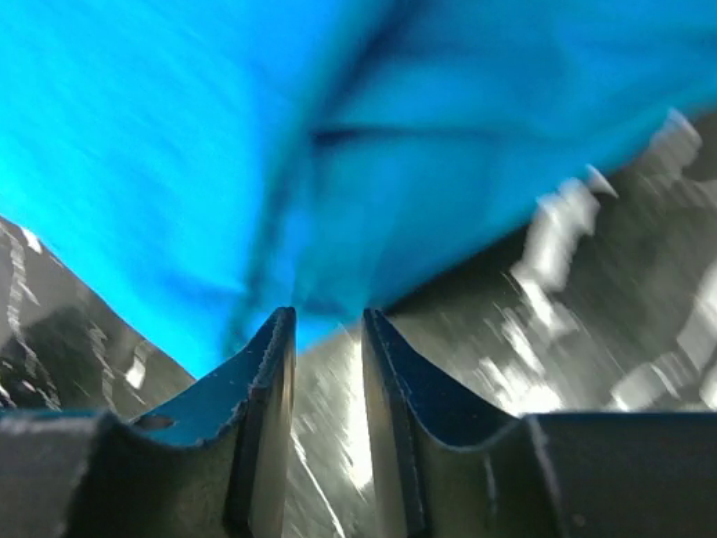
[request] So how far is the point at x=487, y=263 from the point at x=359, y=145? I need it in millimetres. Leave out the unit.
[reply] 43
[request] Is it the case that the point at x=21, y=306 is closer to the camera than the point at x=570, y=221? Return a boolean.
[reply] False
[request] What's the camera's distance to the point at x=139, y=116? I need it in millimetres. Leave out the unit.
[reply] 140
